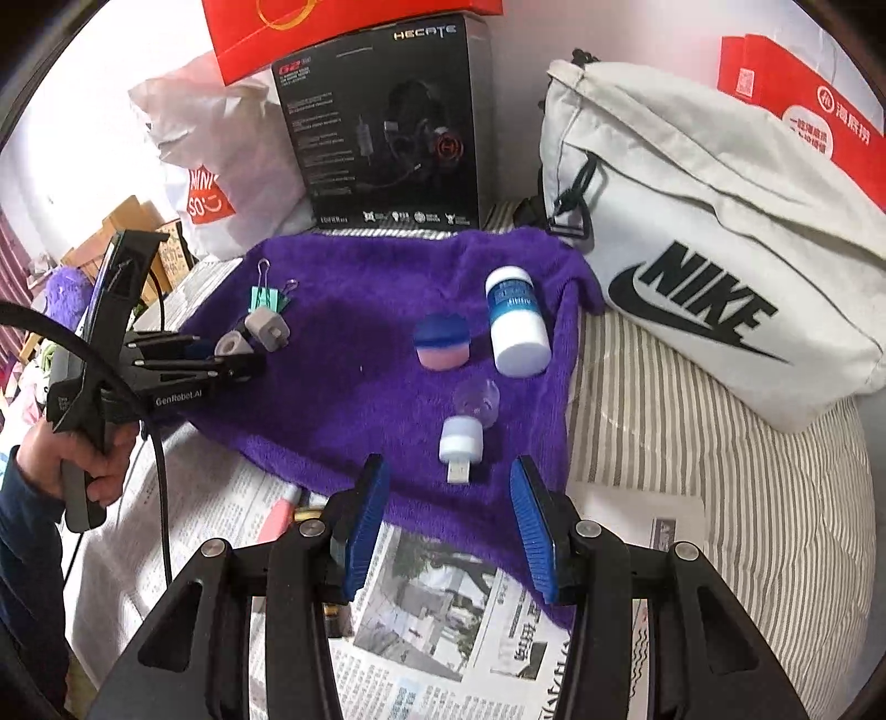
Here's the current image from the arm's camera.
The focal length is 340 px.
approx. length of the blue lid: 0.034 meters
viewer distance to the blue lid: 0.206 meters
